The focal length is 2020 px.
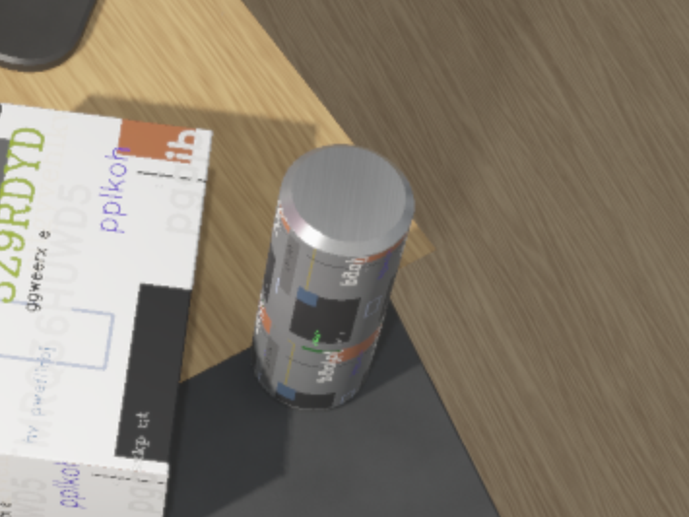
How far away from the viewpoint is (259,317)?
33.87 inches

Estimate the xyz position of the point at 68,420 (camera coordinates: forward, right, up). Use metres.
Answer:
(0.797, -0.109, -0.064)

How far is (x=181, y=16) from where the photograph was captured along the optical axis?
99.5cm

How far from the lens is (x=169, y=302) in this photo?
832mm

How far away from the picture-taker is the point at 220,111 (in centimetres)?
96.7

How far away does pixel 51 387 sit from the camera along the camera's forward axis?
0.80m

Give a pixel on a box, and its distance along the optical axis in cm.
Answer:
(66,323), 82.0 cm

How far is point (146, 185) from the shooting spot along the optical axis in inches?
33.88

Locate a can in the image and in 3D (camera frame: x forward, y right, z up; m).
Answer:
[328, 275], at (0.790, -0.006, -0.006)

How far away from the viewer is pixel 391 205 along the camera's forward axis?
0.79 metres

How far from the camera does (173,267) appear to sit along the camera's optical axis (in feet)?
2.76
